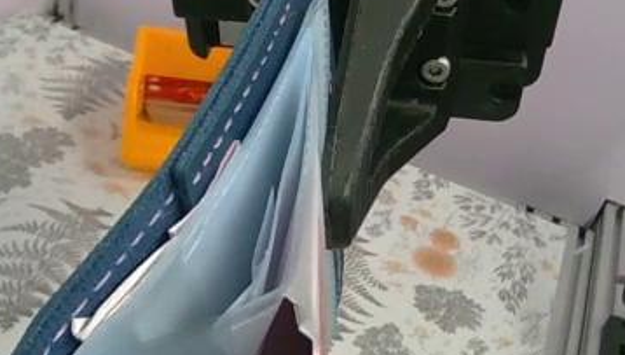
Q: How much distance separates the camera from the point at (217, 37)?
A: 21.7 centimetres
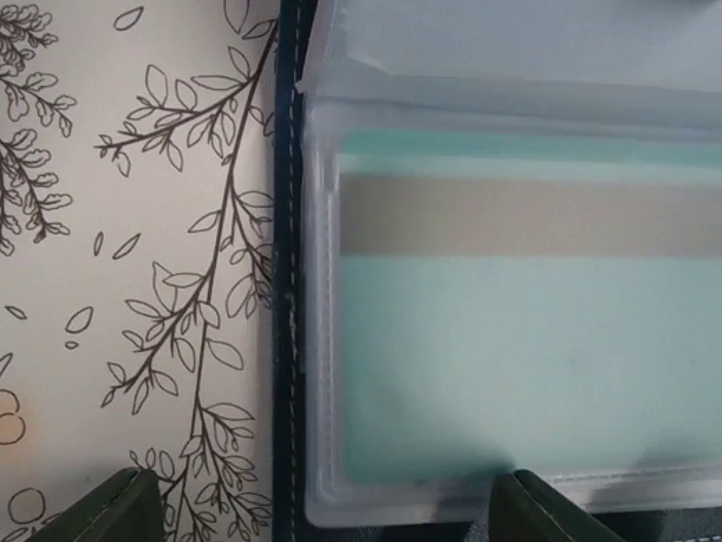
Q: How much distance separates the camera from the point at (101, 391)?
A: 9.3 centimetres
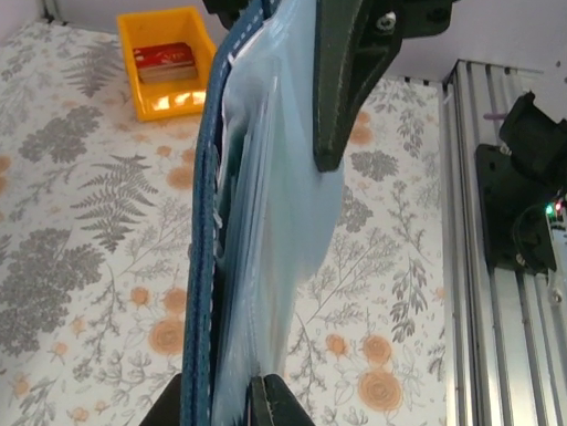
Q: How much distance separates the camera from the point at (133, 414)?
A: 40.2 centimetres
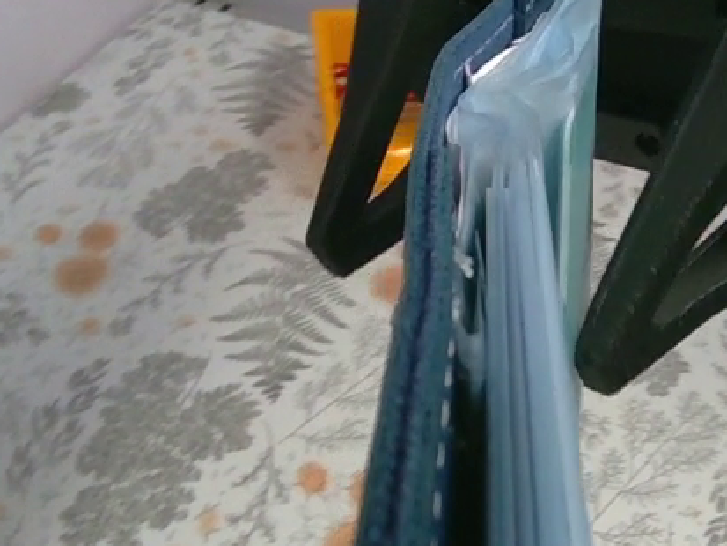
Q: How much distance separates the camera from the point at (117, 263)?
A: 62.4 centimetres
